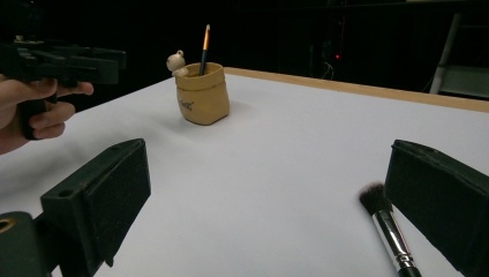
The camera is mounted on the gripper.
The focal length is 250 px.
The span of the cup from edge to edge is 3 inches.
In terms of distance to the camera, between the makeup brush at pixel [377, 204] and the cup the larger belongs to the cup.
